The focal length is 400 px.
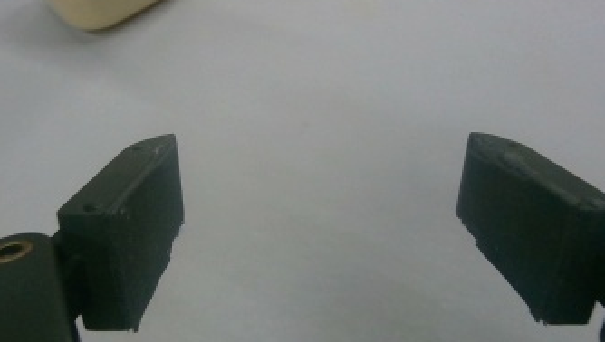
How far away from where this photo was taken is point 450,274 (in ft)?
0.49

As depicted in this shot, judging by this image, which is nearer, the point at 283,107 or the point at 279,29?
the point at 283,107

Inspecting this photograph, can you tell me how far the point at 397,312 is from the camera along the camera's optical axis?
0.473 ft

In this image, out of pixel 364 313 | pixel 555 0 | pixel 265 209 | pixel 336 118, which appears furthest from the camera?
pixel 555 0

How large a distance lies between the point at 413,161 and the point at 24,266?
14.9cm

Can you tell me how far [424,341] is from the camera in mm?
139

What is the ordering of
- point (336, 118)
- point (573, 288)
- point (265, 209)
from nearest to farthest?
point (573, 288), point (265, 209), point (336, 118)

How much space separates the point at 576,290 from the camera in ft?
0.25

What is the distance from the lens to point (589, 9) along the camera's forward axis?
216 mm

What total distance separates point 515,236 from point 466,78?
5.30 inches

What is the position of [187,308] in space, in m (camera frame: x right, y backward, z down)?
(-0.043, -0.147, 0.051)

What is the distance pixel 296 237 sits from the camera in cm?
16.0

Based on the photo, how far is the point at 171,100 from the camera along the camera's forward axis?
20.1 centimetres

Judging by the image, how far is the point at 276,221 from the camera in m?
0.16

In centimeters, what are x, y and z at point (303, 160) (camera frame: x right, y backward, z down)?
(0.0, -17.9, -0.5)

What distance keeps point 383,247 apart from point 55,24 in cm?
23.6

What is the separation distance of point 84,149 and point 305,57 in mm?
121

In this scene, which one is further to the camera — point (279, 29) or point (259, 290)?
point (279, 29)

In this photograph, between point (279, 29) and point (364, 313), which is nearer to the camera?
point (364, 313)

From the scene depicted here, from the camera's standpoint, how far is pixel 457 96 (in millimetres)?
193

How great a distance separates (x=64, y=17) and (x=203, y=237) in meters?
0.16

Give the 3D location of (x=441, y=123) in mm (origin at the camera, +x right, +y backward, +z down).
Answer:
(65, -186, -22)

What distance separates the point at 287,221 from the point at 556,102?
14.0 centimetres
